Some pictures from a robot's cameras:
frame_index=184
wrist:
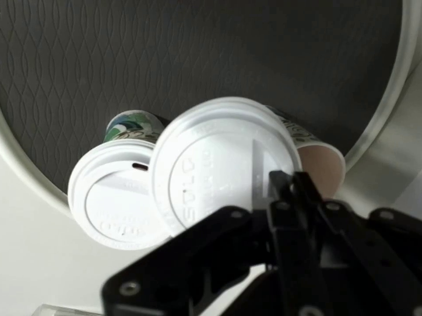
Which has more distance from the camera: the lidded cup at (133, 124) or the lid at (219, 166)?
the lidded cup
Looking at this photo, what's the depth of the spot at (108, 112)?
roughly 326 mm
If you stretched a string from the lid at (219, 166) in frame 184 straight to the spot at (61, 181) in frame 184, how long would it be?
roughly 242 mm
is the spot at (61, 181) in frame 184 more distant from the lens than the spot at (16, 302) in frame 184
nope
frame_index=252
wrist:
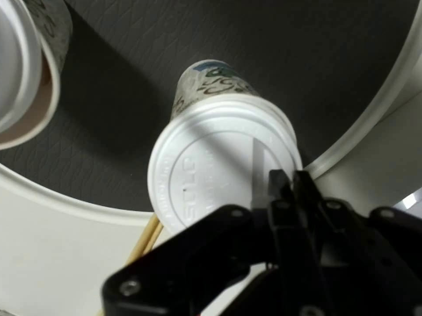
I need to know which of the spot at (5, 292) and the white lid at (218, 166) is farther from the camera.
the spot at (5, 292)
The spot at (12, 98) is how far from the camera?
roughly 150 mm
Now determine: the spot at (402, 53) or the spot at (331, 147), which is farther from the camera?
the spot at (331, 147)
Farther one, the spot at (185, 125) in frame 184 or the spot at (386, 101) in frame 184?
the spot at (386, 101) in frame 184
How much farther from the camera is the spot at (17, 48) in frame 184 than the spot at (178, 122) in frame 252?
109 mm
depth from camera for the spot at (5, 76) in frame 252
roughly 141 mm
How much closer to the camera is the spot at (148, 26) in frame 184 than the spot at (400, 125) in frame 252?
50 mm
